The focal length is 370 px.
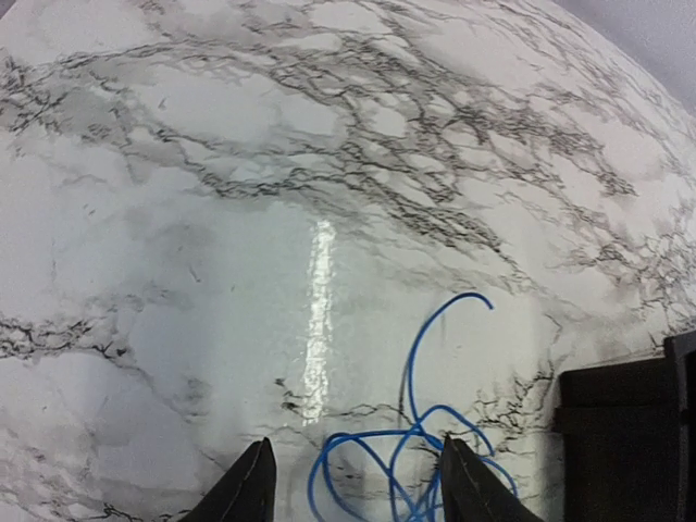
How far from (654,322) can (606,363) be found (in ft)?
0.28

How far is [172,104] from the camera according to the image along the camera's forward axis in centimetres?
15.8

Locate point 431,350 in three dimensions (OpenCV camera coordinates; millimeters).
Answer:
(34, 37, 161)

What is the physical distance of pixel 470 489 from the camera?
6.7 centimetres

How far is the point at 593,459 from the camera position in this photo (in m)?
0.14

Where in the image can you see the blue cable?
(410, 376)

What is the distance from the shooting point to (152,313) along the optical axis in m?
0.13

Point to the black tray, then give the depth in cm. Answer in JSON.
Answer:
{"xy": [621, 447], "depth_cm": 12.7}

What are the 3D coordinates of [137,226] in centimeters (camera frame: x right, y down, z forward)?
(-9.3, -1.8, 13.8)

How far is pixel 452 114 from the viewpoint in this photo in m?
0.21

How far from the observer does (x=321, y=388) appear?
14.2 cm

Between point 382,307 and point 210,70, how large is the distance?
0.15 m

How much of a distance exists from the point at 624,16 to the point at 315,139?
23.17 inches

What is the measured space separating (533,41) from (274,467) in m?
0.40

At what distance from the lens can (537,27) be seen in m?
0.31

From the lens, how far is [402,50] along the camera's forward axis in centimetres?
21.8

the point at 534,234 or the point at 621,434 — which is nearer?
the point at 621,434

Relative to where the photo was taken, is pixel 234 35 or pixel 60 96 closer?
pixel 60 96

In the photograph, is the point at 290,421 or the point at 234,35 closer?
the point at 290,421
